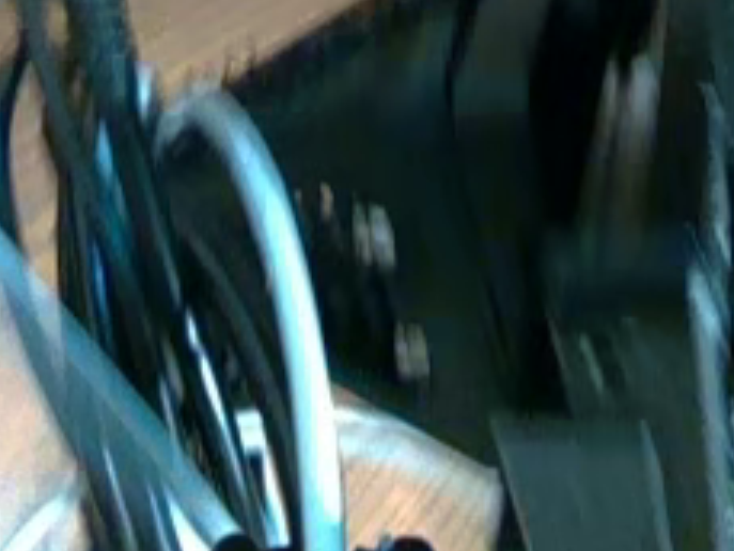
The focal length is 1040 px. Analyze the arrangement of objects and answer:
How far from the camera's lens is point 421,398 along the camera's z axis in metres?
0.142

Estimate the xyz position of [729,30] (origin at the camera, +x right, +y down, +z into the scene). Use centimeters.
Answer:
(3.5, -2.4, 10.1)

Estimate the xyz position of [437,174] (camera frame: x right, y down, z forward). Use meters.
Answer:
(0.008, -0.012, 0.118)

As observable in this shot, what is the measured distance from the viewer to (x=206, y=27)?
1.009ft

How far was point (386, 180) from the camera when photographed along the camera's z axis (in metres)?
0.123

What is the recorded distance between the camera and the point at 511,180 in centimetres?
11.2

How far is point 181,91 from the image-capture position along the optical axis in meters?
0.300

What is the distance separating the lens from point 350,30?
0.132 meters

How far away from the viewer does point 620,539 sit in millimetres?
109

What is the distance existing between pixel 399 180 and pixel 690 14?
0.037 m

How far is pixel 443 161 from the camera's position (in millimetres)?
116

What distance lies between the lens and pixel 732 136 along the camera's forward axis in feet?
0.354

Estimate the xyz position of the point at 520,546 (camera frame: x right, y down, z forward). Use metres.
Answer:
(0.017, 0.030, 0.117)
